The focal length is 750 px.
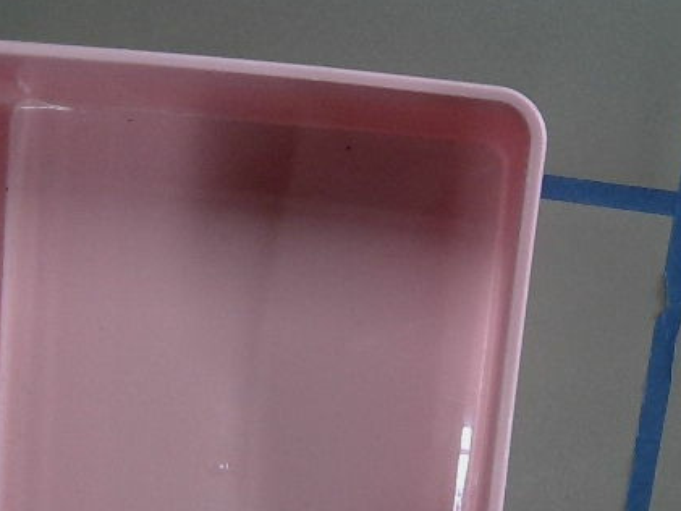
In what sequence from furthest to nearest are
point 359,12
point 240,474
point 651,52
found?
point 240,474
point 359,12
point 651,52

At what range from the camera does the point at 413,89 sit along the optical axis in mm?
215

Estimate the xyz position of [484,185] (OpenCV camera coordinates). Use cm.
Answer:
(6.0, -2.9, 30.7)

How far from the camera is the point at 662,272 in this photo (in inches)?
11.69

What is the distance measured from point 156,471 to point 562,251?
206 mm

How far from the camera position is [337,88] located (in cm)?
23.3

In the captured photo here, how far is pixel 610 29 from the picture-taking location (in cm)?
29.1

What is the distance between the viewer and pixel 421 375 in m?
0.32

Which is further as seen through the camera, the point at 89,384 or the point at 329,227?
the point at 89,384

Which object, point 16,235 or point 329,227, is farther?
point 16,235

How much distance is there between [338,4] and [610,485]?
23.4 centimetres

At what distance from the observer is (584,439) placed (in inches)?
12.23

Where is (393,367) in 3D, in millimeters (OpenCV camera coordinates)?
(23, 48, 323)

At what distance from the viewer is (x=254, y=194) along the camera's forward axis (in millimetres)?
328

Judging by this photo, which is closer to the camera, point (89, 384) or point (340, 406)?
point (340, 406)

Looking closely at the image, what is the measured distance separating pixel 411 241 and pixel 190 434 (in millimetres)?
133

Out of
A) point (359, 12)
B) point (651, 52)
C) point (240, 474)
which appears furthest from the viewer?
point (240, 474)

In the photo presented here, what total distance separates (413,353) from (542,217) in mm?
80

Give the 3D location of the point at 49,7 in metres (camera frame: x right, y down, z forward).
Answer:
(-0.128, -0.110, 0.342)

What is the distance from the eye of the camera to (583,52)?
0.967 feet

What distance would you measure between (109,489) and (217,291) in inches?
4.19

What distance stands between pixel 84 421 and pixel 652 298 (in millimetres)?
257

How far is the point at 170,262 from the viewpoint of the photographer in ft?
1.11
